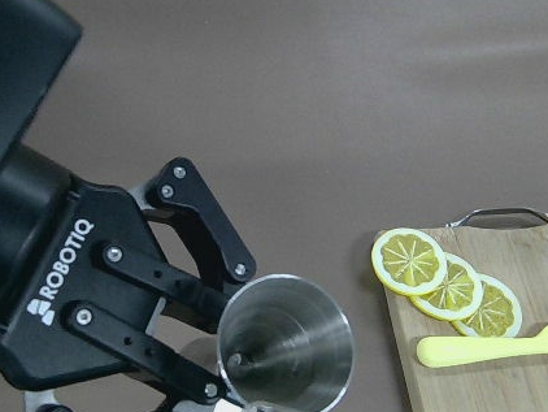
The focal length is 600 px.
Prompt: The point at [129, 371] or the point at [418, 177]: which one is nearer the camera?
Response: The point at [129, 371], it seems.

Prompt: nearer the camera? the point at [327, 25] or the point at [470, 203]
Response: The point at [470, 203] is closer to the camera.

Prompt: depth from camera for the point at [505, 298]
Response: About 0.479 m.

